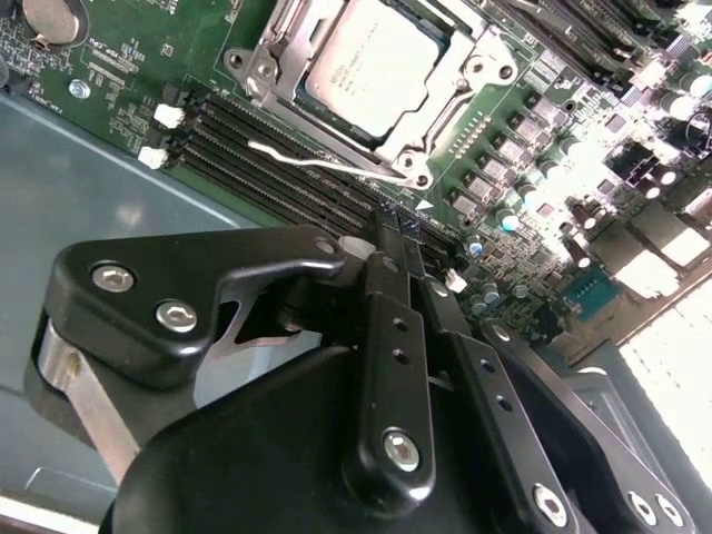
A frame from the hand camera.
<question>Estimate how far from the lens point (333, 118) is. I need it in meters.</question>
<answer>0.187m</answer>
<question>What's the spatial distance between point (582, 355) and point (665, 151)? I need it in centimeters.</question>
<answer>10.2cm</answer>
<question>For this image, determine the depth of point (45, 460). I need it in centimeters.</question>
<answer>9.6cm</answer>
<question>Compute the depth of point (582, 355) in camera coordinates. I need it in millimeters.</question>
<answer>221mm</answer>
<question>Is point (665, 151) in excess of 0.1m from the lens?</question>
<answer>yes</answer>
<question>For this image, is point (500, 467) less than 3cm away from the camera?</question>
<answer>no</answer>
